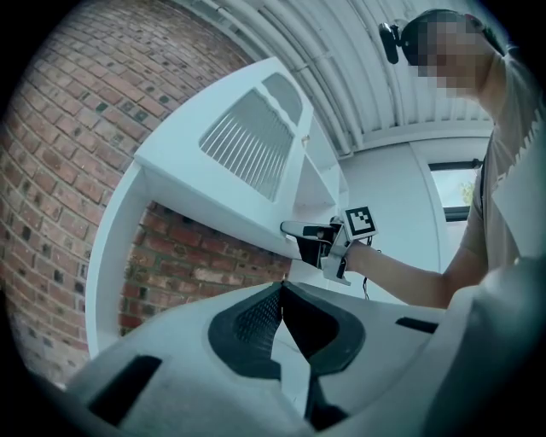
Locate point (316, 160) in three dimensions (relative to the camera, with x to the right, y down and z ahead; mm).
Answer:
(258, -382, 779)

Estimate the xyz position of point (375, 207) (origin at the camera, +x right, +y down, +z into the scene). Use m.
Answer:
(0.960, -0.104, 1.067)

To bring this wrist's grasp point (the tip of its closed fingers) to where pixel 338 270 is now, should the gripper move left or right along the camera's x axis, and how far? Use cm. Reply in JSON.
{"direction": "right", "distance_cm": 11.1}

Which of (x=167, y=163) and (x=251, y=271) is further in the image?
(x=251, y=271)

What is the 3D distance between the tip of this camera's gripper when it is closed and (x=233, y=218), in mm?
153

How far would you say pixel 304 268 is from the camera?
0.638m

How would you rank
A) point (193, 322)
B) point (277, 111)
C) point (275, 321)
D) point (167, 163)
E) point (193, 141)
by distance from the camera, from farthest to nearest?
point (277, 111), point (193, 141), point (167, 163), point (275, 321), point (193, 322)

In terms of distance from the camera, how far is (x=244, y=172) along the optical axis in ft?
0.721

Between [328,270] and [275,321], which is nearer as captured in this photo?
[275,321]

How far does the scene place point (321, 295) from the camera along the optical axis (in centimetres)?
8.1

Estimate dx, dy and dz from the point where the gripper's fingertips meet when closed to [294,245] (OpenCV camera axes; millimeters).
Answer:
(42, 20, 239)

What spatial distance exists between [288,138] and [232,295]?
0.381m

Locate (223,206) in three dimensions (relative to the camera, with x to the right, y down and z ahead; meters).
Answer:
(-0.079, -0.019, 0.183)

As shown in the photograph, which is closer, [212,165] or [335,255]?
[212,165]

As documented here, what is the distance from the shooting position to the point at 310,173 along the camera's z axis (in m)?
0.504

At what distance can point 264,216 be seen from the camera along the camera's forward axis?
24.3 centimetres

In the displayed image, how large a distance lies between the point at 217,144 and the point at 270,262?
24.95 inches

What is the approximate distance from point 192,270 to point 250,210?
14.70 inches

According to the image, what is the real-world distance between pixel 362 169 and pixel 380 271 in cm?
150.2

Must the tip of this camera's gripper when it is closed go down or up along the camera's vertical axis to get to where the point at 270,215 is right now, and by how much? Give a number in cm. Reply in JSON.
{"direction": "up", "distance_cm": 5.9}

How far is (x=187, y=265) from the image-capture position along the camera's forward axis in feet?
1.267

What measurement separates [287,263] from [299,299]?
2.507ft

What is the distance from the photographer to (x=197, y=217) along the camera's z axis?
31.4 centimetres

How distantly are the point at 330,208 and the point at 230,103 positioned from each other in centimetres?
63.9

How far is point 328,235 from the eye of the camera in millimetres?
245

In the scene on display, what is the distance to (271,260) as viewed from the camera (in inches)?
27.65

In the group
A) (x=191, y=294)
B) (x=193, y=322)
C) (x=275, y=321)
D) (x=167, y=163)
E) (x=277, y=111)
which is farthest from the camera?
(x=191, y=294)
